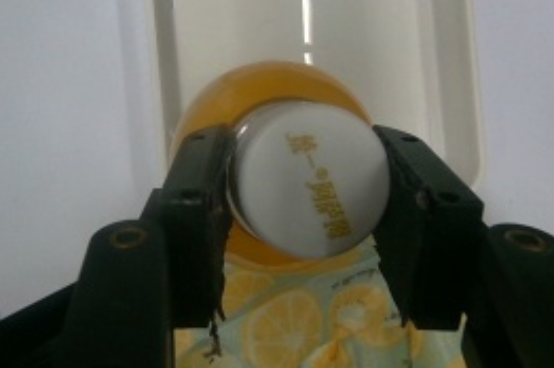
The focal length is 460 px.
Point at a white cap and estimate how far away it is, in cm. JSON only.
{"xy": [307, 170], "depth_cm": 9.0}
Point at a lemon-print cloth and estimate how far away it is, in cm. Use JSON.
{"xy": [318, 341], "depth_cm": 23.5}
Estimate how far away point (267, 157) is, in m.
0.090
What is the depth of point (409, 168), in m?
0.087
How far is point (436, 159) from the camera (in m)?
0.090
